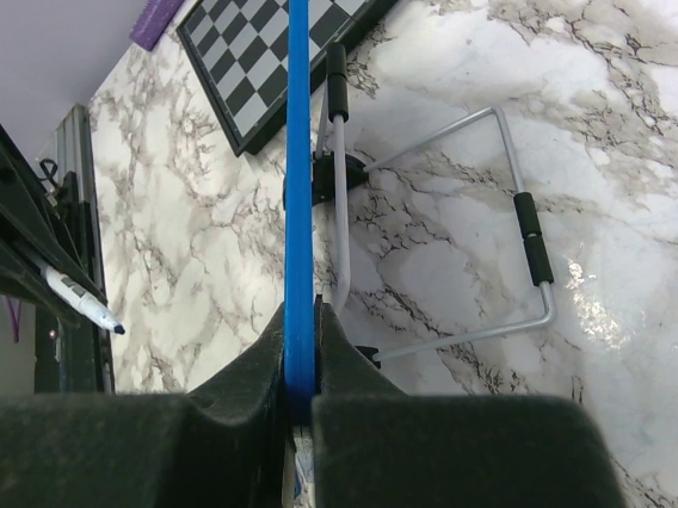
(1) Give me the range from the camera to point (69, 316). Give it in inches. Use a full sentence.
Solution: Measured from the camera, point (69, 316) is 9.6 inches away.
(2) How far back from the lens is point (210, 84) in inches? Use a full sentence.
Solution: The distance from the camera to point (210, 84) is 20.3 inches.
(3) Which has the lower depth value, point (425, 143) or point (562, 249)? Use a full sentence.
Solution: Comparing point (425, 143) and point (562, 249), the smaller distance from the camera belongs to point (562, 249).
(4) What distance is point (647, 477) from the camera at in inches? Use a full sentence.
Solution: Point (647, 477) has a depth from the camera of 8.0 inches.
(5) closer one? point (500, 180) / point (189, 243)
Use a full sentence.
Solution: Comparing point (500, 180) and point (189, 243), the smaller distance from the camera belongs to point (500, 180).
